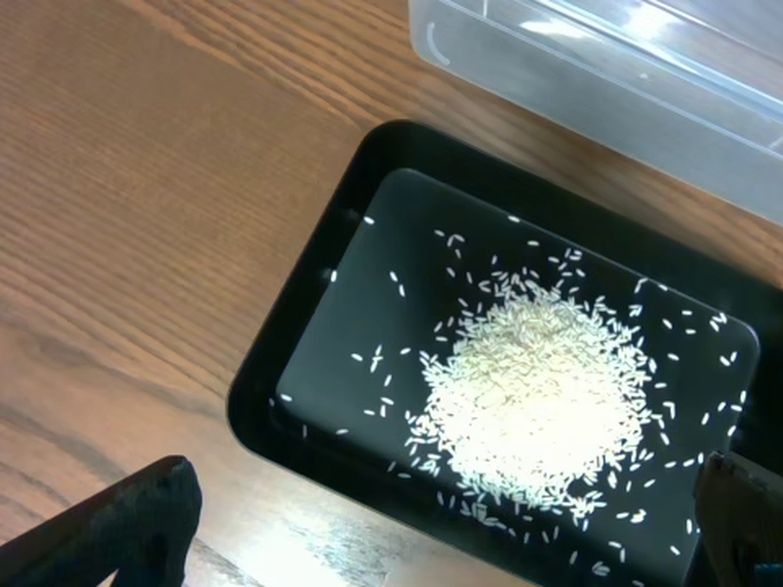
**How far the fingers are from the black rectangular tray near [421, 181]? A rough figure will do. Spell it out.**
Ten inches.

